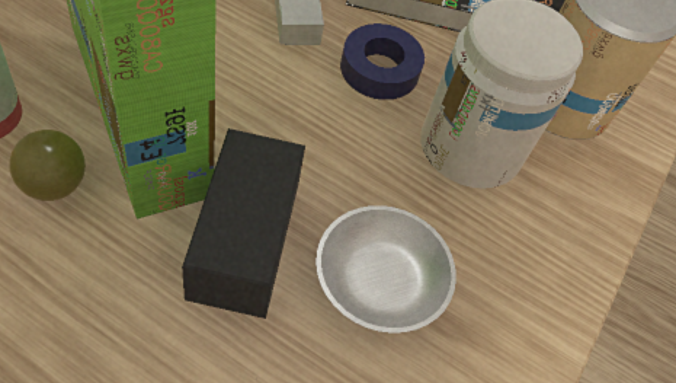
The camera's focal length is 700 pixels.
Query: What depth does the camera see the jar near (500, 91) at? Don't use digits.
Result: Forty-two centimetres.
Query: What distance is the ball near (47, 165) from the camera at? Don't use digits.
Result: Forty-one centimetres.
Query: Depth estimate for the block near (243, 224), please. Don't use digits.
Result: Forty-one centimetres.
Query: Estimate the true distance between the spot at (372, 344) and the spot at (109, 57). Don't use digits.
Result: Twenty-three centimetres.
